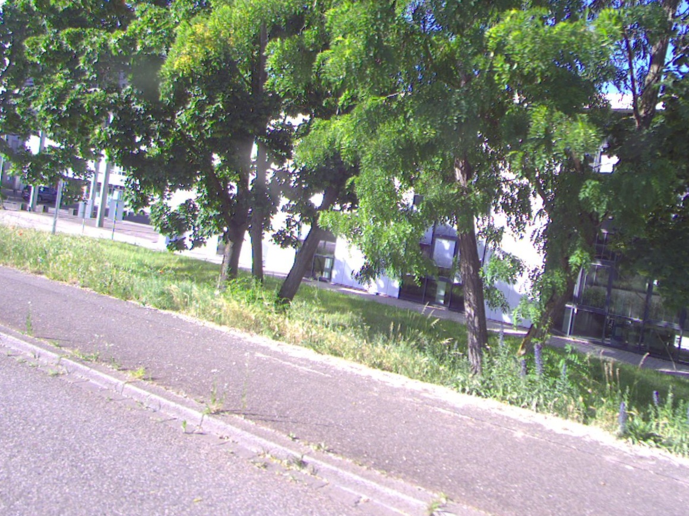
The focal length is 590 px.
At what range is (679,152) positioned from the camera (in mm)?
5313

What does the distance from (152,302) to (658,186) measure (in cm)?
744

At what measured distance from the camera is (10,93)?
20.7 meters

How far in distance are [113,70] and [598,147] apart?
1020cm

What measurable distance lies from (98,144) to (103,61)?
4.46ft

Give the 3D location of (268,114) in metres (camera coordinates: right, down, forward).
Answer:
(-1.23, -2.27, 9.79)

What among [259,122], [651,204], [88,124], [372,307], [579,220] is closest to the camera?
[651,204]

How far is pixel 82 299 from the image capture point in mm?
9375

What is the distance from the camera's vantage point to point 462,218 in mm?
7564

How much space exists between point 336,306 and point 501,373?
729cm

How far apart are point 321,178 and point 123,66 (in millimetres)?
4985

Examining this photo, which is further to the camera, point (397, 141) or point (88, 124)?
point (88, 124)

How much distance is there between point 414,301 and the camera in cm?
2396

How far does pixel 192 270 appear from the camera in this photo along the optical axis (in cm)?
2447

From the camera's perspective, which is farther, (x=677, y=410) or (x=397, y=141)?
(x=677, y=410)

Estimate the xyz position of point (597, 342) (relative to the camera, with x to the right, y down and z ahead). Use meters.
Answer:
(8.76, 2.81, 19.53)

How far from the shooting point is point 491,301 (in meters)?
9.58

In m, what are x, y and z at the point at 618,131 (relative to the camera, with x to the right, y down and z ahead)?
(3.43, -1.52, 7.01)

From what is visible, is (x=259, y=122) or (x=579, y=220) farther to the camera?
(x=259, y=122)

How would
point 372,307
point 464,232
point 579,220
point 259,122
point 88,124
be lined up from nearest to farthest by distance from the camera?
point 579,220 → point 464,232 → point 259,122 → point 88,124 → point 372,307

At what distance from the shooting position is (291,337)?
8195mm

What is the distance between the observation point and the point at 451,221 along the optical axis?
25.8 ft

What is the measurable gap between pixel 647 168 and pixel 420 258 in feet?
10.0
